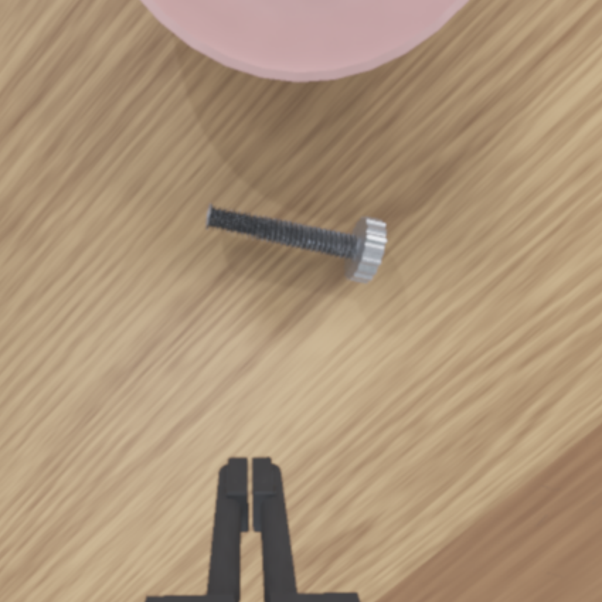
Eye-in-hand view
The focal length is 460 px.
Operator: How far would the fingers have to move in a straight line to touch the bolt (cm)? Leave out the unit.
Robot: 10.3
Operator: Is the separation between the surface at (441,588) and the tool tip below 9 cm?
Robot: No.
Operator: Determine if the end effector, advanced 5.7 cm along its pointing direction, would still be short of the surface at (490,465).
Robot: Yes.
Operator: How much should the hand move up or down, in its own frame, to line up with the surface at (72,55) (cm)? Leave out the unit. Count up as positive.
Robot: 14.5
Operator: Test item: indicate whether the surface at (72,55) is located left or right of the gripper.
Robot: left
